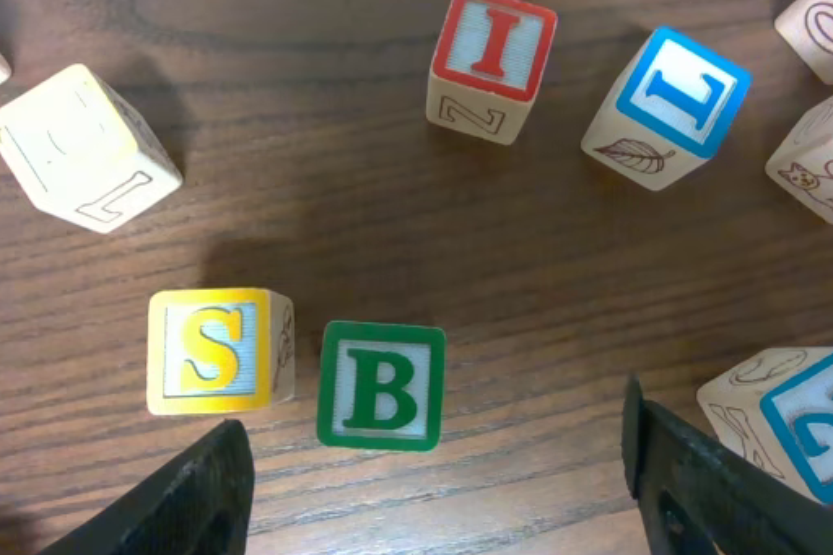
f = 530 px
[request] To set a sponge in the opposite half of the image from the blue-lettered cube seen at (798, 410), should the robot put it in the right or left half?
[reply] left
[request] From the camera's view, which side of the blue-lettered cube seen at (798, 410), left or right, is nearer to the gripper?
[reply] left
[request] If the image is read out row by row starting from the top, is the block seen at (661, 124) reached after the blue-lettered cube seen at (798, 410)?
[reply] no
